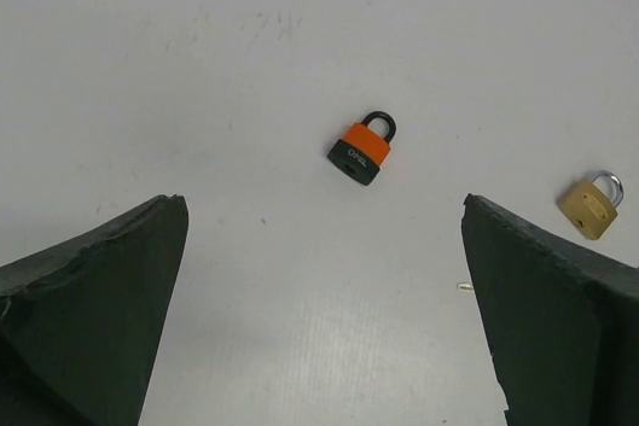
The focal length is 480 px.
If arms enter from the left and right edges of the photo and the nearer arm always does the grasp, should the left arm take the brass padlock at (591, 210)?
no
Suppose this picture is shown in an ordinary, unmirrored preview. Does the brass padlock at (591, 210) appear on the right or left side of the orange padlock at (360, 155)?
right
